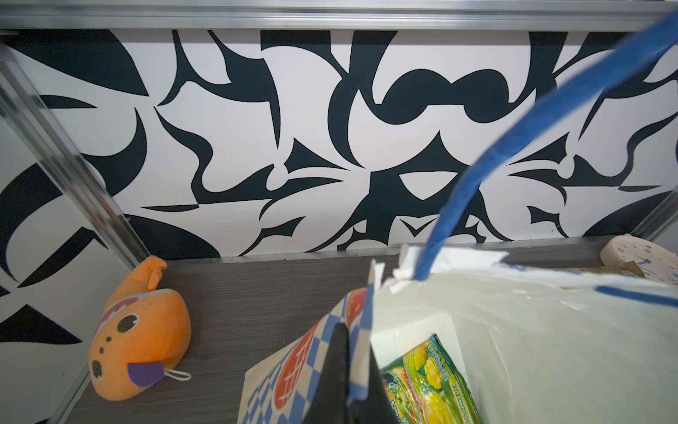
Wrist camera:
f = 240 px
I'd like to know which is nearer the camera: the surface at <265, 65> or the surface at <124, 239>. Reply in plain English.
Measured from the camera, the closer of the surface at <265, 65> and the surface at <124, 239> is the surface at <265, 65>.
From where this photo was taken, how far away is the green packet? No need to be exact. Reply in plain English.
The green packet lies at roughly 12 in from the camera.
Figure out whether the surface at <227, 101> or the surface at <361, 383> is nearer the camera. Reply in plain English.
Between the surface at <361, 383> and the surface at <227, 101>, the one that comes first in depth is the surface at <361, 383>.
